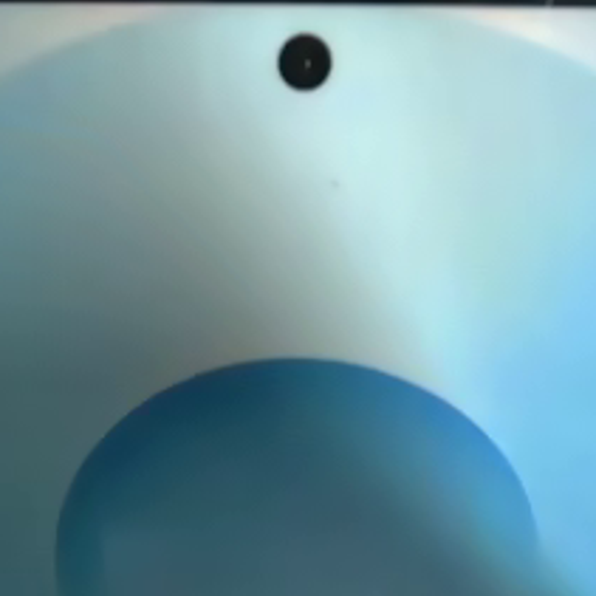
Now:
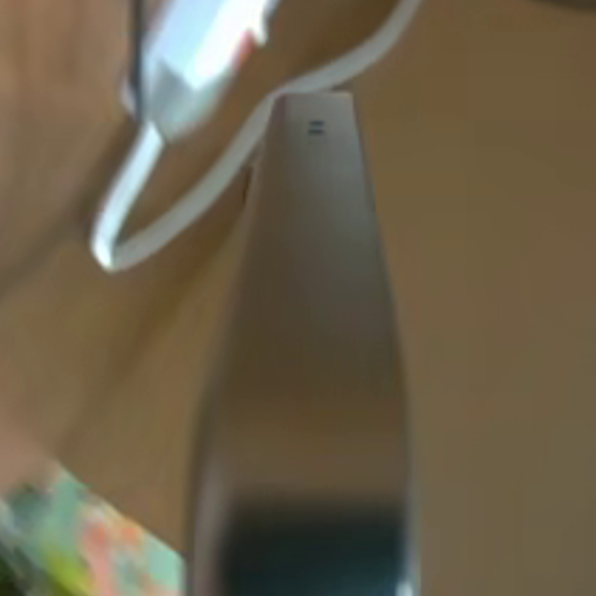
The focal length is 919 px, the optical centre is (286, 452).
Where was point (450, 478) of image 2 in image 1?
hidden
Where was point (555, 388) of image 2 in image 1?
hidden
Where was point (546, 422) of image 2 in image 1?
hidden
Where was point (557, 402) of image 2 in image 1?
hidden
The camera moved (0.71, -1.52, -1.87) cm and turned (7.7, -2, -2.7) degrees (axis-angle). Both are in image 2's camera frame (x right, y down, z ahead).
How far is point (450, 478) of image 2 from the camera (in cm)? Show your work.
Match in image 1: hidden, so can't triangulate
Depth ≈ 94.3 cm
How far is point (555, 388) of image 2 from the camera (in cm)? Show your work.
Match in image 1: hidden, so can't triangulate
Depth ≈ 89.7 cm
